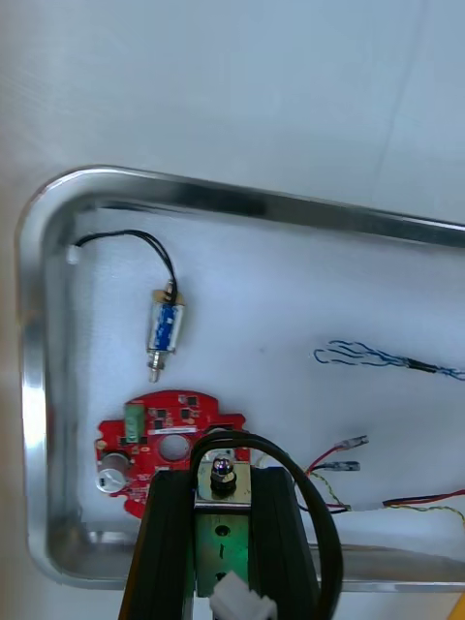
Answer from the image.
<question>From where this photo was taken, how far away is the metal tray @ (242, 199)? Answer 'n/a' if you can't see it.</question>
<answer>15.8 cm.</answer>
